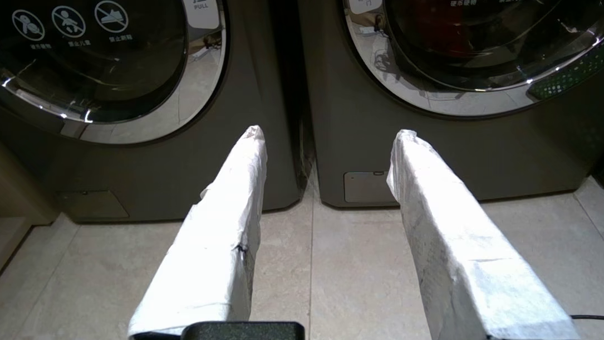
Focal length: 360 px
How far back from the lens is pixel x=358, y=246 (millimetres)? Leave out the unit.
921
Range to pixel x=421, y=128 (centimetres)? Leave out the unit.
78.0
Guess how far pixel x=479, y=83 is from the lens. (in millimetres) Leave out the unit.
711
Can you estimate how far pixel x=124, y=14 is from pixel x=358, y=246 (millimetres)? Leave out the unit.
705
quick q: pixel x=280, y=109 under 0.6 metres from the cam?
nope
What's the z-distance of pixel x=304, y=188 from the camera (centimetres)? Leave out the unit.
105.0
